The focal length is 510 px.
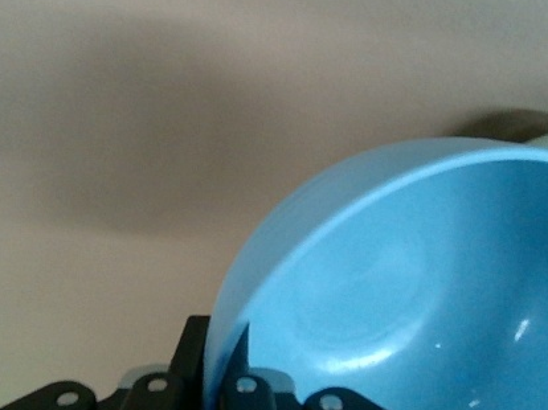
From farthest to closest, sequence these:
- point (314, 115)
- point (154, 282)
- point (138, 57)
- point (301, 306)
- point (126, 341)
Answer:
point (126, 341), point (154, 282), point (314, 115), point (138, 57), point (301, 306)

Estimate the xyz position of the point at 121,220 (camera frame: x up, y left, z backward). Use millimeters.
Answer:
(-10, 99, -330)

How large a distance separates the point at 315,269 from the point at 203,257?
17.9cm

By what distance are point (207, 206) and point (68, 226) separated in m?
0.09

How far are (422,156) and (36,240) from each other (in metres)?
0.28

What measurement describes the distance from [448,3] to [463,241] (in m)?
0.16

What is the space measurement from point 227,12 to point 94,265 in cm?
19.1

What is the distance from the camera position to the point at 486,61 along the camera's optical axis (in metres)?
0.30

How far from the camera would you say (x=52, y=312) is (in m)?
0.36

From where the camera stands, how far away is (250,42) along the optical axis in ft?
0.91

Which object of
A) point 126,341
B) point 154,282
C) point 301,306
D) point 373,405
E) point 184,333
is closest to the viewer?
point 373,405

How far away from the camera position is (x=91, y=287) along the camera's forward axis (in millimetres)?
357

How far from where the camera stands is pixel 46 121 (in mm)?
287

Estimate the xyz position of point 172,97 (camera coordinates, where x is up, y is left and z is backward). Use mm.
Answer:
(62, 58, -290)

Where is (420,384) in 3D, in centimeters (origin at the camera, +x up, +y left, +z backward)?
(-6.8, -5.5, -20.2)

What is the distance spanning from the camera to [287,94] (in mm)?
297

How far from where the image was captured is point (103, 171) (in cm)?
31.0

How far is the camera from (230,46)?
0.28m

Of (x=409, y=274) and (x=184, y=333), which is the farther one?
(x=409, y=274)

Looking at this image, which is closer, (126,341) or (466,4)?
(466,4)

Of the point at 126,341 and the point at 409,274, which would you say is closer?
the point at 409,274

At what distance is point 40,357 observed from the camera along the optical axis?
1.274 feet

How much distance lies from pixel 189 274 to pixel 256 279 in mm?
246
